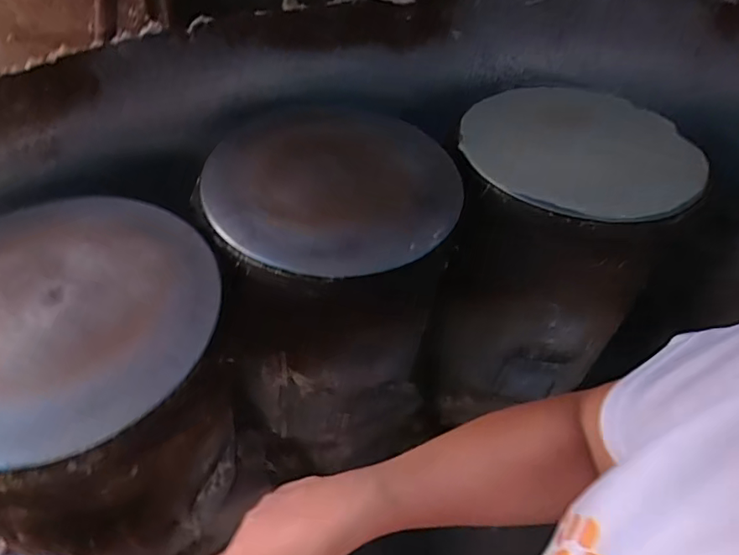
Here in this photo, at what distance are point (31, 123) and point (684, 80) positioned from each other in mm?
1236

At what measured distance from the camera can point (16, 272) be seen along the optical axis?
0.60 meters

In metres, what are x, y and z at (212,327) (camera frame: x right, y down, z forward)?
(-0.179, 0.056, 0.594)

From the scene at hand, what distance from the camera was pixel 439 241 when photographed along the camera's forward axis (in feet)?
2.34

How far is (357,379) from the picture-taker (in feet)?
2.88

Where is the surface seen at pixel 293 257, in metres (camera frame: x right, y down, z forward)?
(-0.099, -0.027, 0.676)

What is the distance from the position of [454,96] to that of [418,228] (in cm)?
47.4

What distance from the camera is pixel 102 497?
56.5 centimetres

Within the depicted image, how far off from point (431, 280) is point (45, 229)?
1.825 ft

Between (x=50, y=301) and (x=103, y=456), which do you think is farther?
(x=50, y=301)

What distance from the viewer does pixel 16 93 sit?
2.329ft

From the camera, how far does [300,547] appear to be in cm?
38.2

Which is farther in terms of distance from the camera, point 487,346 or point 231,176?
point 487,346

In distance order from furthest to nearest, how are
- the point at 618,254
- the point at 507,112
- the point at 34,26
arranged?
the point at 34,26 → the point at 507,112 → the point at 618,254

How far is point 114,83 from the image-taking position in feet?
2.61

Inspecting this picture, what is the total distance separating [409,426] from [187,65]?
1.08 metres

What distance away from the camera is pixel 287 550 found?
15.09 inches

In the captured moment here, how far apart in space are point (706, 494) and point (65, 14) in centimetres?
129.1

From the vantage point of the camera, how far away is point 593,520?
0.29 m

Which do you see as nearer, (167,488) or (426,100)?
(167,488)

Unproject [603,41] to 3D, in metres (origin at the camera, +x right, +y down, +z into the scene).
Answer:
(0.440, -0.448, 1.032)

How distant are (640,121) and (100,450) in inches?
36.82

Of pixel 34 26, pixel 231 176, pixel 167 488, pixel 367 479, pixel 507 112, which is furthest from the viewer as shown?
pixel 34 26
